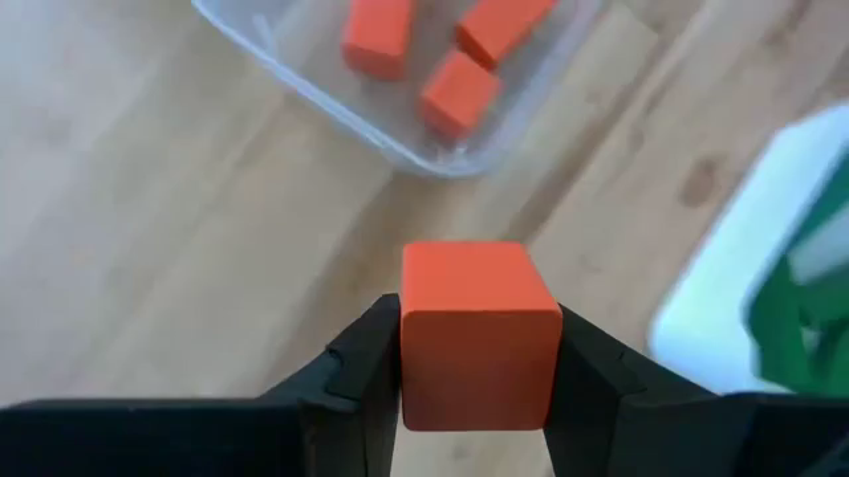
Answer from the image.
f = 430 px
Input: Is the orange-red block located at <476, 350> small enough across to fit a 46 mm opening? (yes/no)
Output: Yes.
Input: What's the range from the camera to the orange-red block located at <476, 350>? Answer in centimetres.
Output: 8.1 cm.
